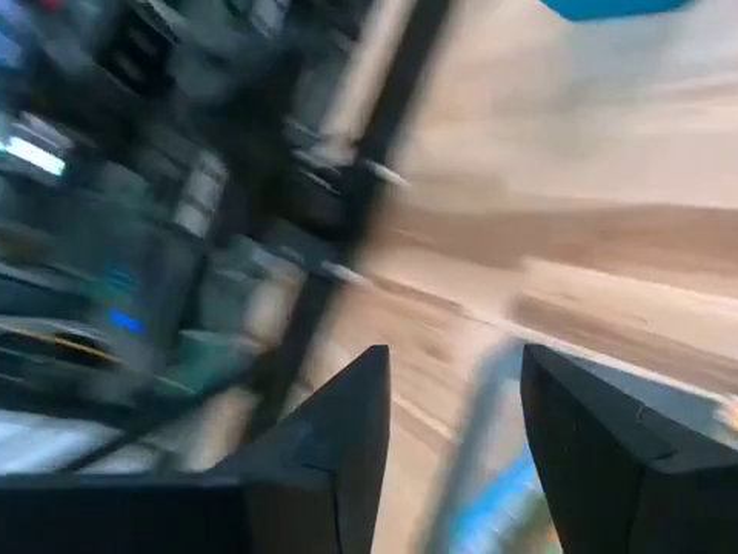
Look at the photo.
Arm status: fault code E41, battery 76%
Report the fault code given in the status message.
Fault code E41
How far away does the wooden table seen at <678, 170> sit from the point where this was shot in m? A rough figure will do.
Roughly 0.26m.
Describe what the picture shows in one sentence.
A motion-blurred view past two black gripper fingers shows a light wooden surface, a grey-edged container with something blue in it, and a dark bar with cluttered equipment on the left.
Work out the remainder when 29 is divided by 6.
The remainder is 5
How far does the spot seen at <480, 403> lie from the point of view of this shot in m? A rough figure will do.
Roughly 0.33m.
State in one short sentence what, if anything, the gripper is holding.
The gripper doesn't appear to be holding anything, as there is an open gap between its fingers.
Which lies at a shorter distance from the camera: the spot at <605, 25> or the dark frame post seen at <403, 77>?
The spot at <605, 25>.
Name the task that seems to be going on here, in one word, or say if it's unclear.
Unclear
